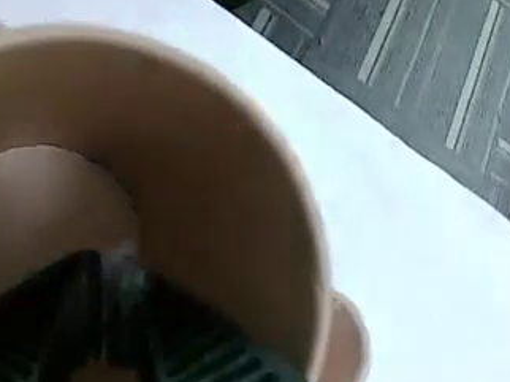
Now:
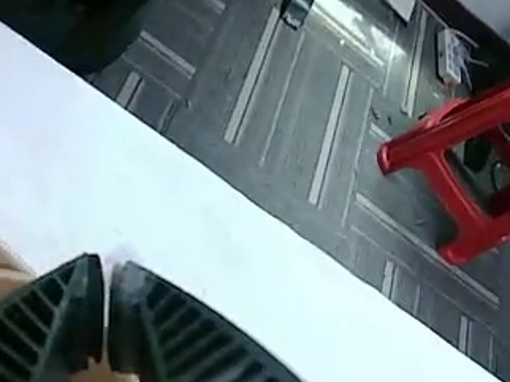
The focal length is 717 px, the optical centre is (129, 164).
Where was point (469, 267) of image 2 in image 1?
out of view
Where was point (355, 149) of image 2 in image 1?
[500, 91]
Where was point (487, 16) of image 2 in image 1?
out of view
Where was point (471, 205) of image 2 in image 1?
out of view
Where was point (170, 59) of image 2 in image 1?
out of view
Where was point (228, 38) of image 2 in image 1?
out of view
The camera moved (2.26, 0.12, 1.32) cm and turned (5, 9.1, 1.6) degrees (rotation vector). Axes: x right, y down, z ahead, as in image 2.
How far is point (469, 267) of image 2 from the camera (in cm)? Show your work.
Match in image 1: out of view, so can't triangulate
Depth ≈ 179.3 cm
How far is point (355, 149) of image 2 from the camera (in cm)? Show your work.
Match in image 1: (500, 91)
Lens distortion: small
Without the rotation = (500, 91) rotated by (-5, -9.1, -1.6) degrees = (363, 149)
Disparity in x = 363 - 355 = 8 px, too small to triangulate
Depth ≈ 178.0 cm
